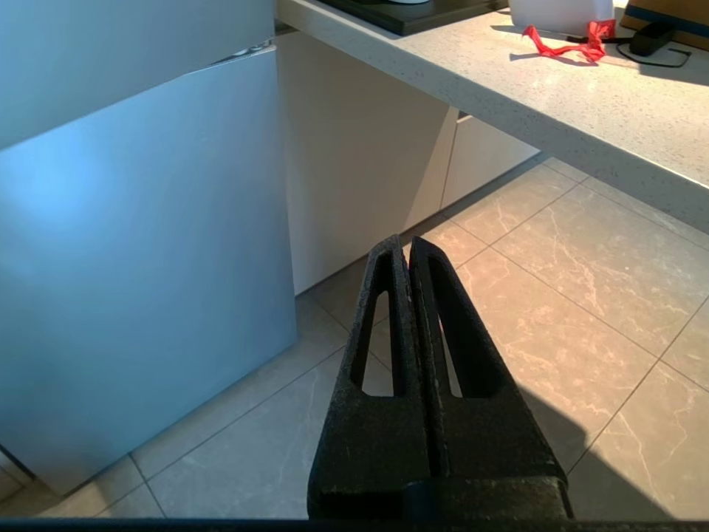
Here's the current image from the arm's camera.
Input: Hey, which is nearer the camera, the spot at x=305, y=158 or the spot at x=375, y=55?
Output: the spot at x=375, y=55
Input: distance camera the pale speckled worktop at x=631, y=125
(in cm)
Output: 49.9 cm
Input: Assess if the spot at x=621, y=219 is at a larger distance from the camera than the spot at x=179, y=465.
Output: yes
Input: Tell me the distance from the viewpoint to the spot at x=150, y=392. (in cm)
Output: 99.9 cm
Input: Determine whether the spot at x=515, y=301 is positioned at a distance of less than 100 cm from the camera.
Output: no
